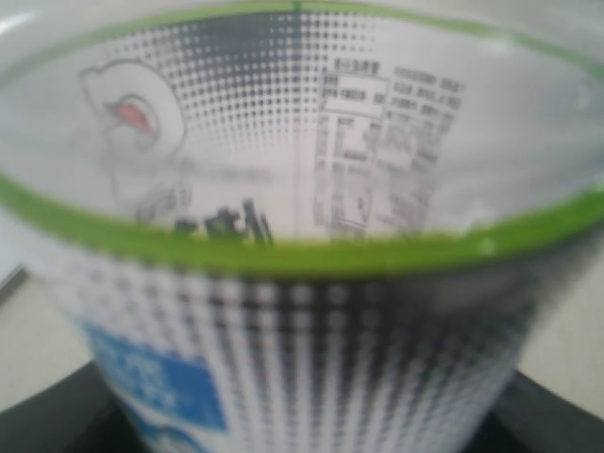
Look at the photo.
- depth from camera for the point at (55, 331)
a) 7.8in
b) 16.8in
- a
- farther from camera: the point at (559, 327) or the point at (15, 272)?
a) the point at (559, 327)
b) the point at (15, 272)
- b
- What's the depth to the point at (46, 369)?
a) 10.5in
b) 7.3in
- b
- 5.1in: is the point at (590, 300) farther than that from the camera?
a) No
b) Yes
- b
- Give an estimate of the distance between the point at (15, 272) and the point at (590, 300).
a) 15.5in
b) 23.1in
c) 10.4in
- c
